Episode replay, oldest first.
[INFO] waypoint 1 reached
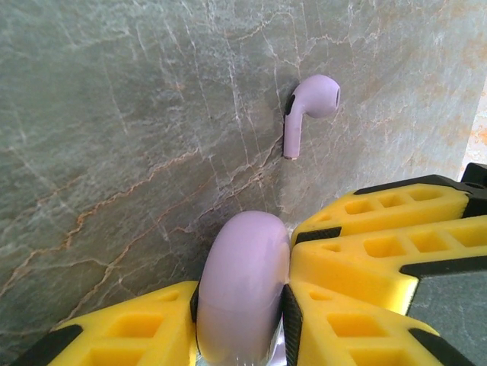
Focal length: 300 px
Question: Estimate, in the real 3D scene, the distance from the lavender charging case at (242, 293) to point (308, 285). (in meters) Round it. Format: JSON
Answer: {"value_m": 0.02}

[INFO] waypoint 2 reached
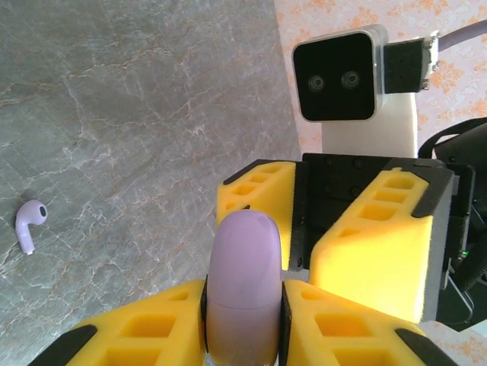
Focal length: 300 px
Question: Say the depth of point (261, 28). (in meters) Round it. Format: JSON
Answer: {"value_m": 0.54}

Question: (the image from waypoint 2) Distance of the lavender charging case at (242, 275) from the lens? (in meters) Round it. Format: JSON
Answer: {"value_m": 0.07}

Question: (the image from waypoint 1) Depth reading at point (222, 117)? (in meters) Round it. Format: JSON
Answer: {"value_m": 0.09}

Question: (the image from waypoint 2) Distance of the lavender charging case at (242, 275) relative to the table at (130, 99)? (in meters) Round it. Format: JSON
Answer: {"value_m": 0.24}

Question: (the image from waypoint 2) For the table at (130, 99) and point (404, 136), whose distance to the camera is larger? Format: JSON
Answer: {"value": "table at (130, 99)"}

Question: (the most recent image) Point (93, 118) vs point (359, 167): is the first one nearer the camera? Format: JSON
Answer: {"value": false}

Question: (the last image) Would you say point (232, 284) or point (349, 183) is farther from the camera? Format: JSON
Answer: {"value": "point (349, 183)"}

